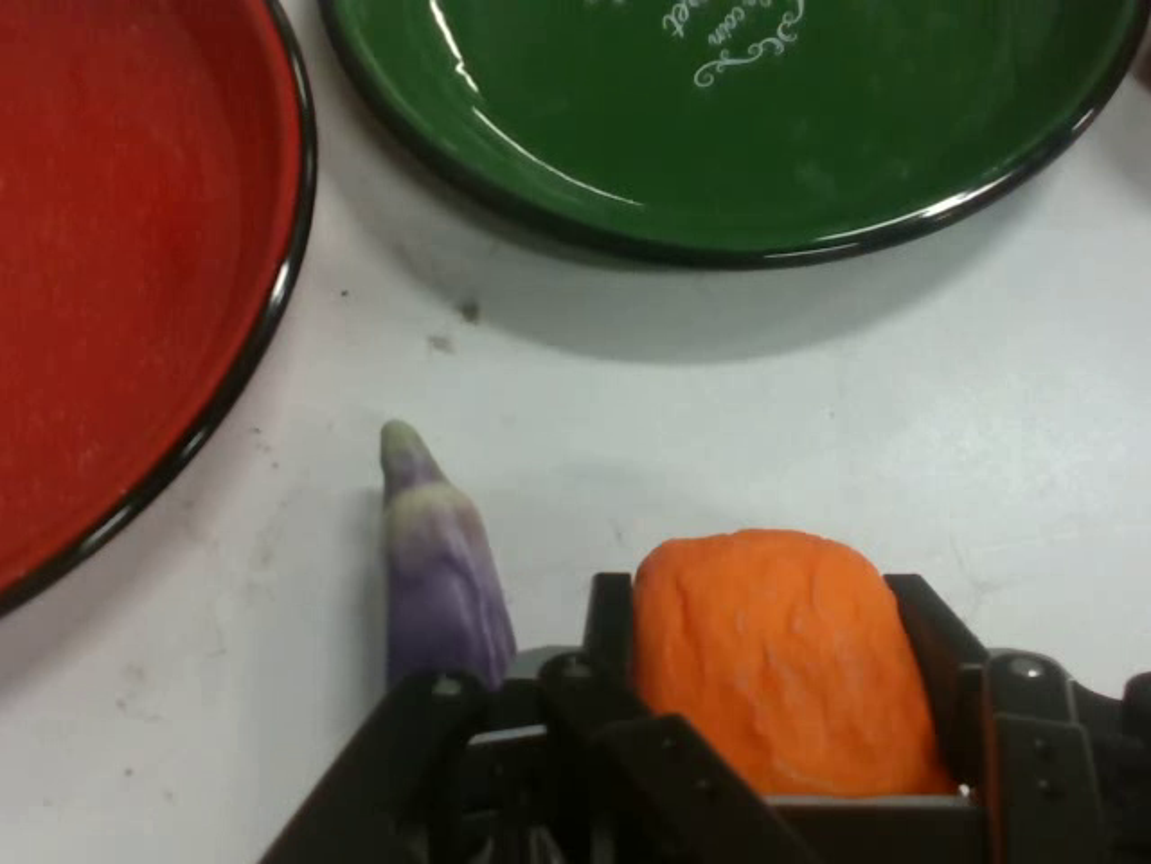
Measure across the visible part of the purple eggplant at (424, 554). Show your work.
Real span ~ 2.2 cm
Endpoints: (384, 555), (492, 553)
Span in pixels = sqrt((492 - 384)**2 + (555 - 553)**2) = 108 px
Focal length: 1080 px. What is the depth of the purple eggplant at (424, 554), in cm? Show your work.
Depth = focal length * real span / span in pixels = 1080 * 2.2 / 108 = 22.0 cm
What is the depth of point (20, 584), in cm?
21.6
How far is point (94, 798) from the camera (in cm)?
23.5
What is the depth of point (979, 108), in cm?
28.9
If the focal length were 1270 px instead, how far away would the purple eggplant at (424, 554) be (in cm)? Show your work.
Depth = focal length * real span / span in pixels = 1270 * 2.2 / 108 = 25.9 cm
